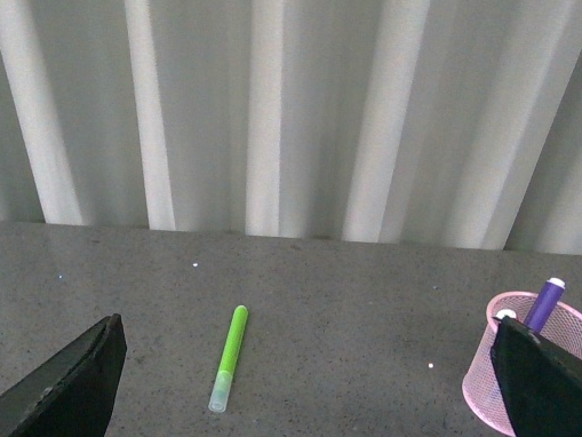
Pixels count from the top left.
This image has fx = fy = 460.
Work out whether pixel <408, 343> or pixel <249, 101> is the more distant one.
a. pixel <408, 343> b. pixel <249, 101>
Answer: b.
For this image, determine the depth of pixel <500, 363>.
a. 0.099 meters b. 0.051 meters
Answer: a.
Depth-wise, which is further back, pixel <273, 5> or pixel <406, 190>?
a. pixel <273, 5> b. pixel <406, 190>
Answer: b.
